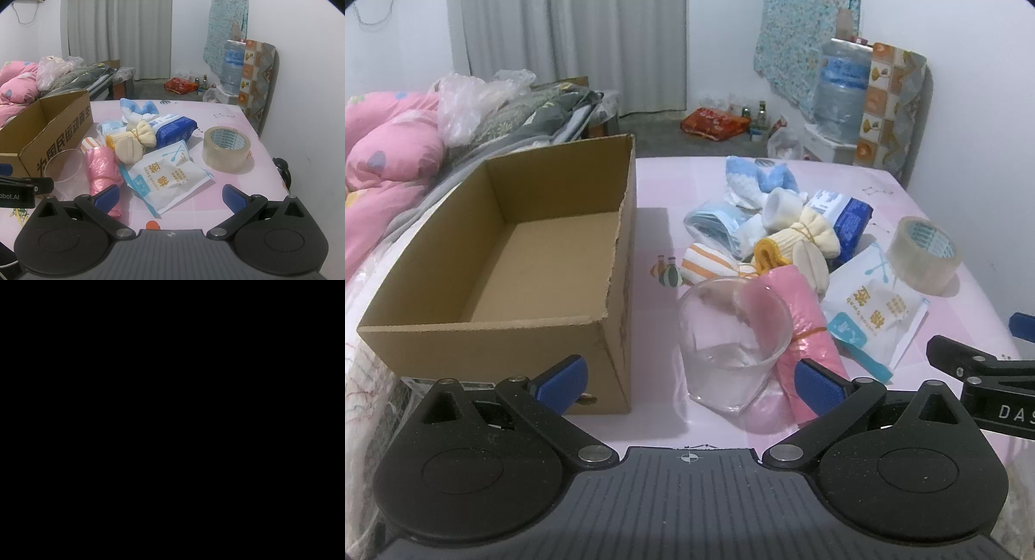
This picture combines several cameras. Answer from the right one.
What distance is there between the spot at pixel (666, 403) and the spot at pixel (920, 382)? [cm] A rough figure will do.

approximately 23 cm

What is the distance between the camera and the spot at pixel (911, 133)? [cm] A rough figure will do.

approximately 80 cm

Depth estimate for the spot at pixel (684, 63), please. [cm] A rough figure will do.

approximately 227 cm

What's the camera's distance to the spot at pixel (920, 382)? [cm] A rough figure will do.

approximately 24 cm

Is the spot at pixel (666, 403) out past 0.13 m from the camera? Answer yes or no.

yes

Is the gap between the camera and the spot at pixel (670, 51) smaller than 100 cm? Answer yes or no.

no

